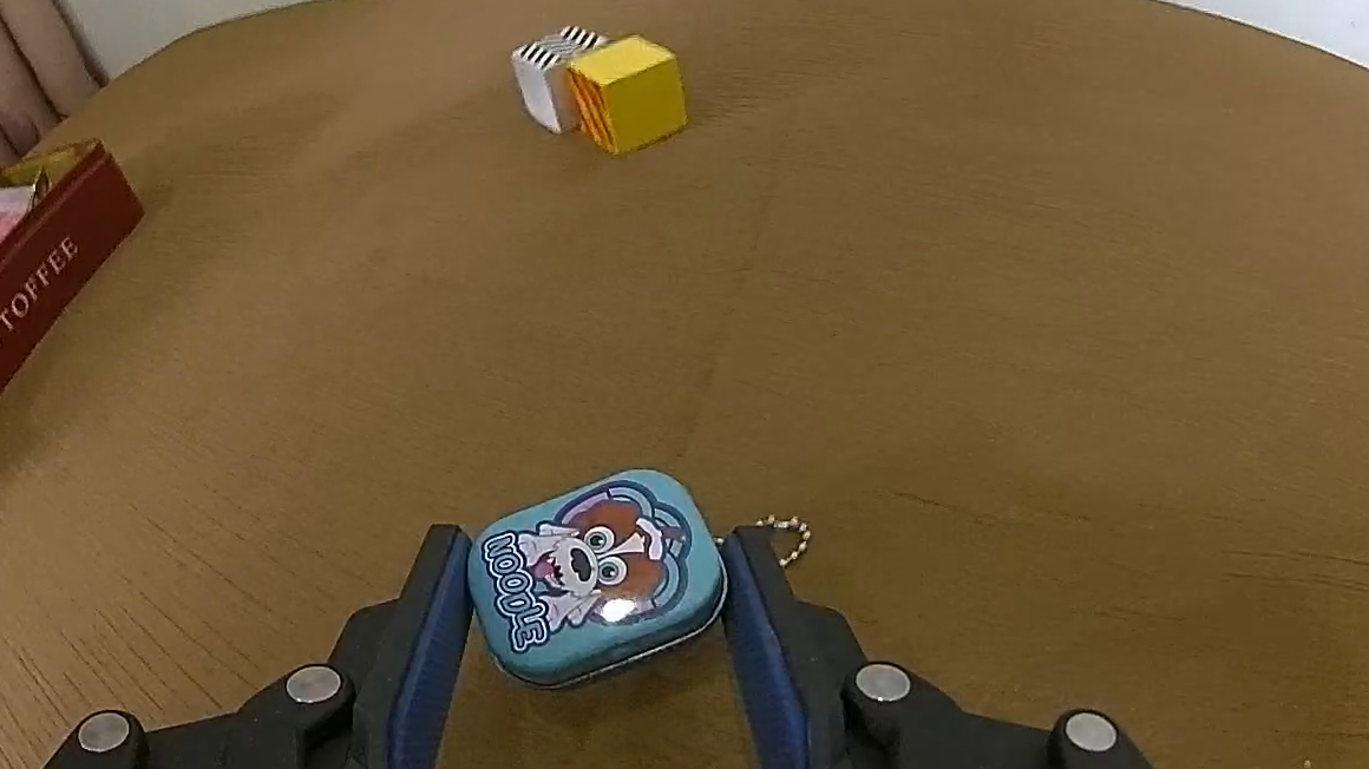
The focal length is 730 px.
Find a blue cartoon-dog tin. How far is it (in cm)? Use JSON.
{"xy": [595, 580], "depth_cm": 10.1}
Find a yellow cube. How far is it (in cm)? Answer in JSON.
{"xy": [630, 97], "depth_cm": 24.7}
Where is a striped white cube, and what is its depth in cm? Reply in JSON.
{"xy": [548, 79], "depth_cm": 26.6}
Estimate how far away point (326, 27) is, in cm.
48.9
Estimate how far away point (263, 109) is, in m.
0.397
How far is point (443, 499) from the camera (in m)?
0.172
